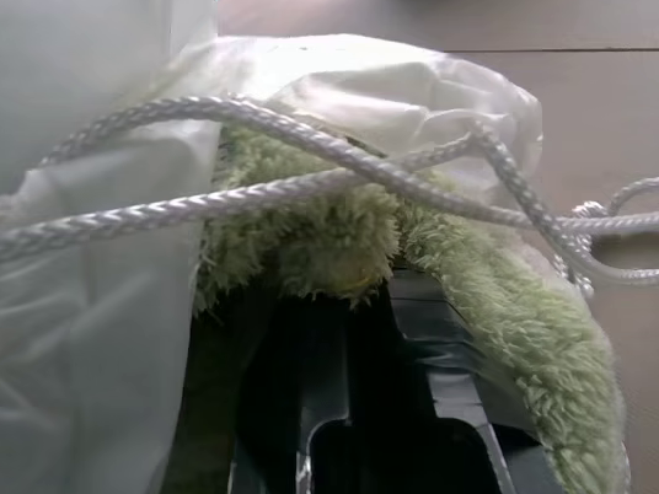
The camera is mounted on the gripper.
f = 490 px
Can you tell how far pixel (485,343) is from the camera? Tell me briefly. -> I'd estimate 80 millimeters.
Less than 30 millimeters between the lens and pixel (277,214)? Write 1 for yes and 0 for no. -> 0
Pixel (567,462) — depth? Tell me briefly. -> Maybe 74 millimeters.
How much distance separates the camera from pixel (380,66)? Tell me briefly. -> 97 millimeters or so.
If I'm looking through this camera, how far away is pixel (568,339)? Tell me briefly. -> Pixel (568,339) sits about 79 millimeters away.
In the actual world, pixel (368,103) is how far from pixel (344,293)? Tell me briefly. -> About 36 millimeters, straight-line.
